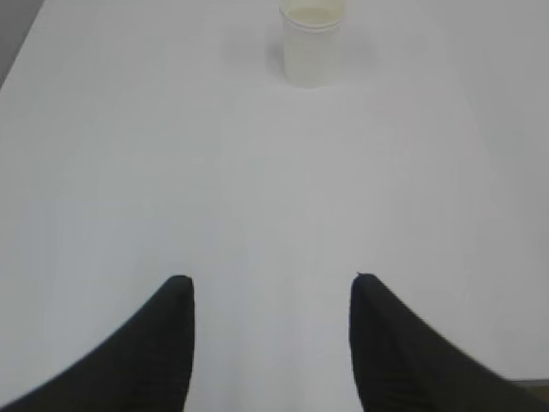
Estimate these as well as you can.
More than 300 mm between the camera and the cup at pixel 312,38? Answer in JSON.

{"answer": true}

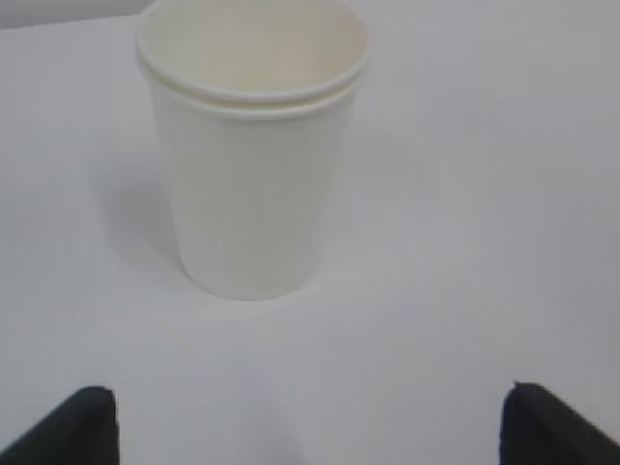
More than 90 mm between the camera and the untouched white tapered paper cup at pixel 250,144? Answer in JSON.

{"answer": true}

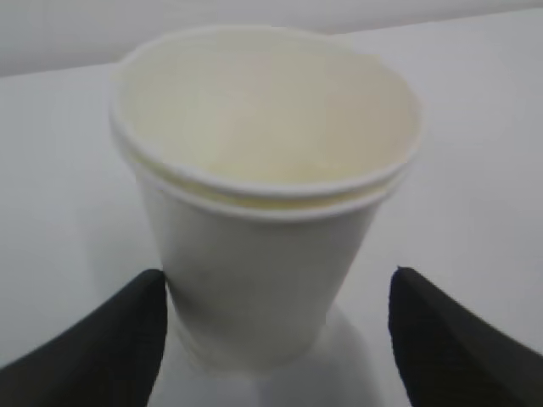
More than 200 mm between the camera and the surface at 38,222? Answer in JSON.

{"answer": false}

